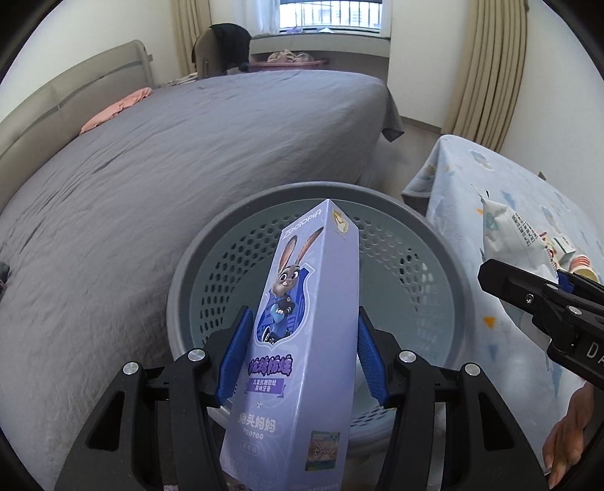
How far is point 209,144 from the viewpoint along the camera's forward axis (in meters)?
0.32

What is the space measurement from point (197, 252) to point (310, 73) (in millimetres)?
987

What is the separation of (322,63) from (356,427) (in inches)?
101.70

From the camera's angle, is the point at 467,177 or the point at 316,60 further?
the point at 316,60

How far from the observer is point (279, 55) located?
1576 millimetres

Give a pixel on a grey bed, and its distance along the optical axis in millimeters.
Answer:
(188, 159), 296 millimeters

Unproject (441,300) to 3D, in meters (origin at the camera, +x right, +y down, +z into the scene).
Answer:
(0.133, 0.045, 0.191)

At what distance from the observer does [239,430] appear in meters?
0.07

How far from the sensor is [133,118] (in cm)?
66.6

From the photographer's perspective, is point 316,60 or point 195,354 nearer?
point 195,354

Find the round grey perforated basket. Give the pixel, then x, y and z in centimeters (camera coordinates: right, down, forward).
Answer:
[433, 264], at (13.2, 1.2, 20.6)

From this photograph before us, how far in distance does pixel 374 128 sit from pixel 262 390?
884 mm

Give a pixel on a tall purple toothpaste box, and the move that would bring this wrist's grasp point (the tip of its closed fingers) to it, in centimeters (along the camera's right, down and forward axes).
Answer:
(302, 324), offset (0.0, -0.7, -4.4)

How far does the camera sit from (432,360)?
16.1 cm

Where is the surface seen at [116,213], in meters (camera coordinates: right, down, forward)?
(-0.246, -0.052, 0.228)

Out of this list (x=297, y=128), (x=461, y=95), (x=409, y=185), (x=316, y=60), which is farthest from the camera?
(x=316, y=60)

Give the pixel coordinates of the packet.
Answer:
(509, 234)

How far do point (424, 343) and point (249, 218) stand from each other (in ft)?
0.75

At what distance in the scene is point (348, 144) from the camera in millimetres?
509

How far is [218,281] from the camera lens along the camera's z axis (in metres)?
0.24

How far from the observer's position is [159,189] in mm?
253
